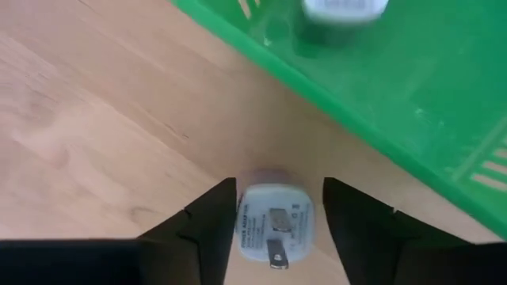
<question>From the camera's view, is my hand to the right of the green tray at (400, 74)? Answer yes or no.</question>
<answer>no</answer>
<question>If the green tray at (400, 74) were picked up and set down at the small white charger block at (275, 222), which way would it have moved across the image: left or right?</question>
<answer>left</answer>
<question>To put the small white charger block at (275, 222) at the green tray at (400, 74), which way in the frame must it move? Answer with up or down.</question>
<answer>up</answer>
